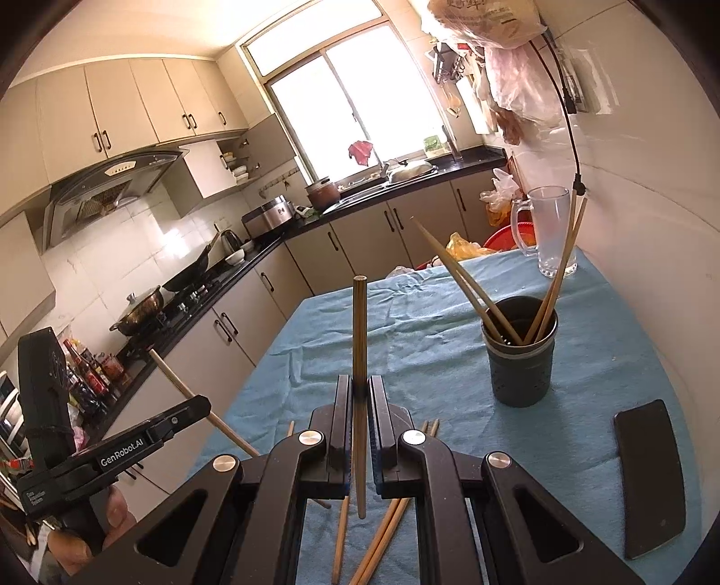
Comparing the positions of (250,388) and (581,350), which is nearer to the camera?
(581,350)

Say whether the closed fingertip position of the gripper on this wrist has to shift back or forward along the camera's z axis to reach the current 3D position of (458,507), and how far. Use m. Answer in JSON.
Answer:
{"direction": "back", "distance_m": 0.081}

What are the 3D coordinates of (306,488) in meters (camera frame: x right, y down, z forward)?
(-0.013, 0.049, 0.064)

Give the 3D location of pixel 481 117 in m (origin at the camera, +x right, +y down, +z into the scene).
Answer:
(0.688, -1.054, 1.111)

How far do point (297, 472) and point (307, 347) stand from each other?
48.9 centimetres

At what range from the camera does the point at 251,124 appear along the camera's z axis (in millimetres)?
1762

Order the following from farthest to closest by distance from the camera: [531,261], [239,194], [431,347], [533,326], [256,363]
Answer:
[239,194]
[256,363]
[531,261]
[431,347]
[533,326]

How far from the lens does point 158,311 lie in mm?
1059

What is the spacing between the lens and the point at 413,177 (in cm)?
140.8

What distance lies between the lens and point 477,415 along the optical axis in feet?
0.912

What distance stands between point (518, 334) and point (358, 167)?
199.6 centimetres

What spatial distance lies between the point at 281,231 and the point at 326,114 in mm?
1011

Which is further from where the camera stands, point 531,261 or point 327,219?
point 327,219

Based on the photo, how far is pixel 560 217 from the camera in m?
0.337

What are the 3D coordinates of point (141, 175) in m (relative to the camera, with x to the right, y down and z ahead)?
(-1.118, -0.715, 0.993)

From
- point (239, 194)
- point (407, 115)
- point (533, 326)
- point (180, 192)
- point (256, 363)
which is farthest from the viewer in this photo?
point (239, 194)

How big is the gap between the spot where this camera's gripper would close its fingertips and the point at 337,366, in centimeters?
33.9

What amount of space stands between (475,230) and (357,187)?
0.964 meters

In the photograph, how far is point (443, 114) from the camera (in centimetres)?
141.9

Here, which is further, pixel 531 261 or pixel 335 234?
pixel 335 234

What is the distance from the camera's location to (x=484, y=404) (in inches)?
11.23

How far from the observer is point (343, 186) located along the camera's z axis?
2.022 m

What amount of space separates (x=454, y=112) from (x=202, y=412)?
192.3cm

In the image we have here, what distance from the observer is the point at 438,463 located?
0.065 metres

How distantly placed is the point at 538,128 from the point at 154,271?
1976 mm

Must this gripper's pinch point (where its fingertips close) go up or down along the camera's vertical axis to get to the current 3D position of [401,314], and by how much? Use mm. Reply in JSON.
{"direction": "up", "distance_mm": 31}

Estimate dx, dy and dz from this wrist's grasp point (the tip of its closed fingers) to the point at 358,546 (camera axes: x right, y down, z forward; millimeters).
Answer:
(2, 195, 69)
